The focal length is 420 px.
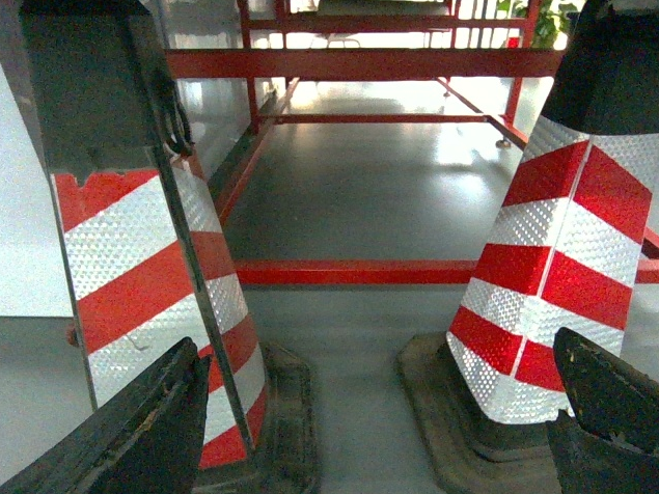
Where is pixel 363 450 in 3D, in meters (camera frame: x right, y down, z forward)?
(0.055, 0.331, 0.669)

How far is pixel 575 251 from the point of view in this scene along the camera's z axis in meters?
0.50

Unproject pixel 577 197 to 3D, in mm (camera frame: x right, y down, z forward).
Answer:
(284, -57, 473)

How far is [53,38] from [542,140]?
1.676 feet

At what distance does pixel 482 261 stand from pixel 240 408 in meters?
0.41

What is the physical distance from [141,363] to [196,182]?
20.4 centimetres

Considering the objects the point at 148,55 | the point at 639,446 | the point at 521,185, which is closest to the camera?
the point at 639,446

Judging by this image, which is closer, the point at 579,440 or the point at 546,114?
the point at 579,440

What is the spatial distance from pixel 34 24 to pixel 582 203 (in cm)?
55.1

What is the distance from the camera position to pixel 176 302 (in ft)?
1.45

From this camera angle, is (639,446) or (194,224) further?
(194,224)

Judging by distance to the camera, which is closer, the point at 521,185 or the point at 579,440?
the point at 579,440

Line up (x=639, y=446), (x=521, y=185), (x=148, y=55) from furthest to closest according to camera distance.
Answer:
1. (x=521, y=185)
2. (x=148, y=55)
3. (x=639, y=446)

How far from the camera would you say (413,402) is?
735 millimetres

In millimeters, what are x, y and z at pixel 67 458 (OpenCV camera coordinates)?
(-45, 37, 72)

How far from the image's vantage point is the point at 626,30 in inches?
16.57

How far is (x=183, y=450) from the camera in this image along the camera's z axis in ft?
0.26

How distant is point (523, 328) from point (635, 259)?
0.526ft

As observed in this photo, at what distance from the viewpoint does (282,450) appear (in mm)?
613

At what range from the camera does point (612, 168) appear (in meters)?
0.46

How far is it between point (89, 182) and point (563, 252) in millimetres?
515

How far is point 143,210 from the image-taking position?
39.8cm

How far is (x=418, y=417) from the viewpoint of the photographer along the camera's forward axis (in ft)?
2.32
